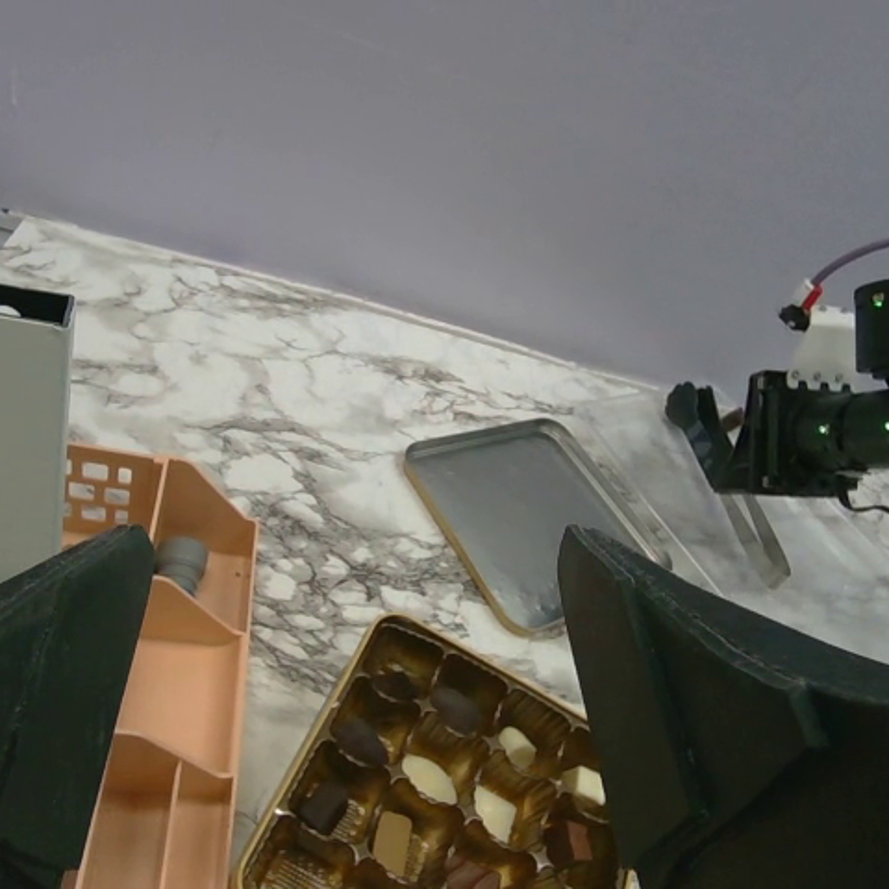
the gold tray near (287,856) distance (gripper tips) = 29 centimetres
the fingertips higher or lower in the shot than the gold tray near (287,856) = Higher
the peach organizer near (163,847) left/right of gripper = Left
